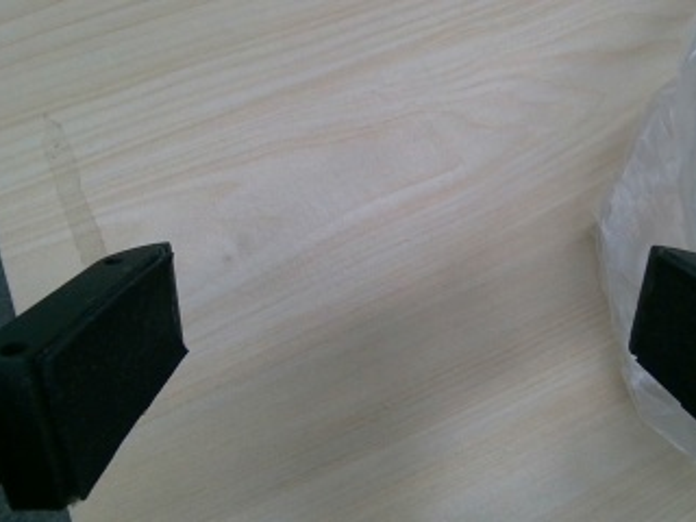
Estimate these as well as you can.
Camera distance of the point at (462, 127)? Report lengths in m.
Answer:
~0.190 m
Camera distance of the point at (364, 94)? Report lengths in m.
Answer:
~0.194 m
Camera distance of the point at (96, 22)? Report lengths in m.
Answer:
~0.205 m
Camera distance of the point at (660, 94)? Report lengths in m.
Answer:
~0.189 m
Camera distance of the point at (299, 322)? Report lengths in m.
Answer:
~0.169 m
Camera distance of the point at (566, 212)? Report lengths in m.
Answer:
~0.179 m
